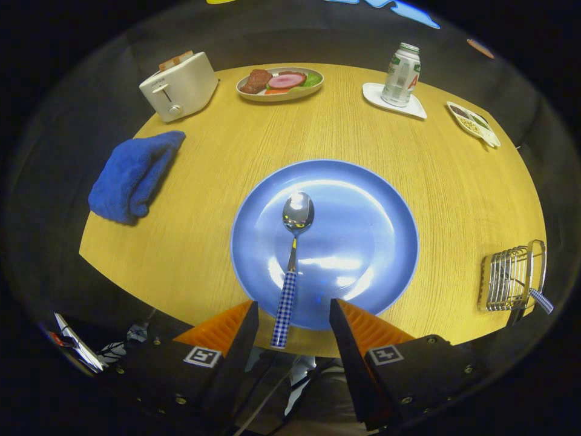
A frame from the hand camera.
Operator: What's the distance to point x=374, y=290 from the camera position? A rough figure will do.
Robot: 19 cm.
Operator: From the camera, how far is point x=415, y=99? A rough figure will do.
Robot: 31 cm.
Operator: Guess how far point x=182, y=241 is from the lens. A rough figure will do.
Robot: 25 cm.
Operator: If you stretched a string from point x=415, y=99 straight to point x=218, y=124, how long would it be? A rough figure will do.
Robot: 44 cm.
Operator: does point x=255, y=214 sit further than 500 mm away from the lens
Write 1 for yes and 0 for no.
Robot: 0
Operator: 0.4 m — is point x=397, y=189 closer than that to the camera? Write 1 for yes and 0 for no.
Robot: 1
